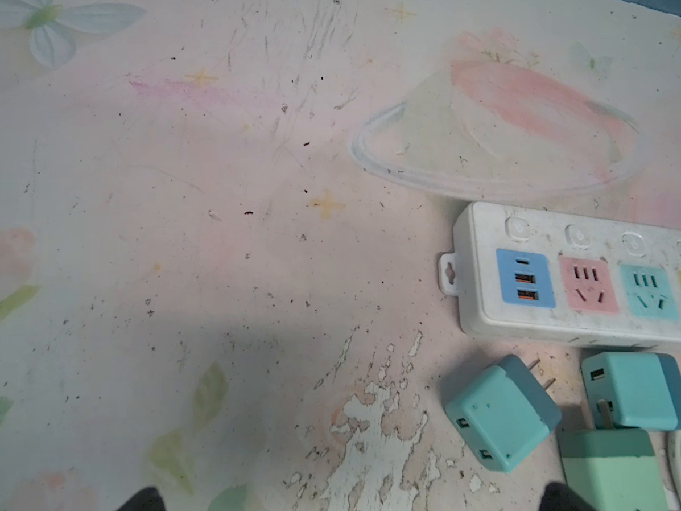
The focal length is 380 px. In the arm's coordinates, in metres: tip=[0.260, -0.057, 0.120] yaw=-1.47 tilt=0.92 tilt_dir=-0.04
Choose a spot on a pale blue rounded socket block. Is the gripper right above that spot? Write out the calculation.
Pale blue rounded socket block: at (502, 413)
Where the gripper would land: (303, 487)
Gap right in the image ≈ 0.101 m
Gap up in the image ≈ 0.032 m
Image right, in the arm's axes = (cos(yaw), sin(yaw)) = (cos(-1.47), sin(-1.47)) = (0.101, -0.995)
Image up, in the arm's axes = (-sin(yaw), cos(yaw)) = (0.995, 0.101)
Move = gap right × image right + gap up × image up = 0.101 × (0.101, -0.995) + 0.032 × (0.995, 0.101) = (0.042, -0.097) m
Goal = tip + move = (0.260, -0.057) + (0.042, -0.097) = (0.302, -0.154) m
Distance to move = √(0.042² + (-0.097)²) = 0.106 m
Lined up (within 0.02 m)? 0.106 ≥ 0.02, so no
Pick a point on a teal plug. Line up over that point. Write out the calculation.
Teal plug: at (631, 380)
Where the gripper would land: (303, 487)
Gap right in the image ≈ 0.184 m
Gap up in the image ≈ 0.050 m
Image right, in the arm's axes = (cos(yaw), sin(yaw)) = (cos(-1.47), sin(-1.47)) = (0.101, -0.995)
Image up, in the arm's axes = (-sin(yaw), cos(yaw)) = (0.995, 0.101)
Move = gap right × image right + gap up × image up = 0.184 × (0.101, -0.995) + 0.050 × (0.995, 0.101) = (0.068, -0.178) m
Goal = tip + move = (0.260, -0.057) + (0.068, -0.178) = (0.328, -0.235) m
Distance to move = √(0.068² + (-0.178)²) = 0.191 m
Lined up before moving (within 0.02 m)? 0.191 ≥ 0.02, so no
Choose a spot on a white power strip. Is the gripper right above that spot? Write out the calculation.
White power strip: at (563, 278)
Where the gripper would land: (303, 487)
Gap right in the image ≈ 0.152 m
Gap up in the image ≈ 0.106 m
Image right, in the arm's axes = (cos(yaw), sin(yaw)) = (cos(-1.47), sin(-1.47)) = (0.101, -0.995)
Image up, in the arm's axes = (-sin(yaw), cos(yaw)) = (0.995, 0.101)
Move = gap right × image right + gap up × image up = 0.152 × (0.101, -0.995) + 0.106 × (0.995, 0.101) = (0.121, -0.141) m
Goal = tip + move = (0.260, -0.057) + (0.121, -0.141) = (0.381, -0.198) m
Distance to move = √(0.121² + (-0.141)²) = 0.186 m
Lined up (within 0.02 m)? 0.186 ≥ 0.02, so no
